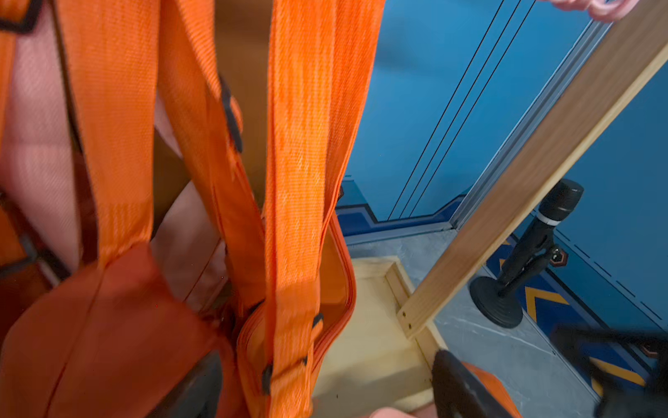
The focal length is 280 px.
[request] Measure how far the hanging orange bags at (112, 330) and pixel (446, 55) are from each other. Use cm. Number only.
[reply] 52
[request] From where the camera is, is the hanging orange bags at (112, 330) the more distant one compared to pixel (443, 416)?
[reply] yes
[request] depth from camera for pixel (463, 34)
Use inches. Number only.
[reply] 17
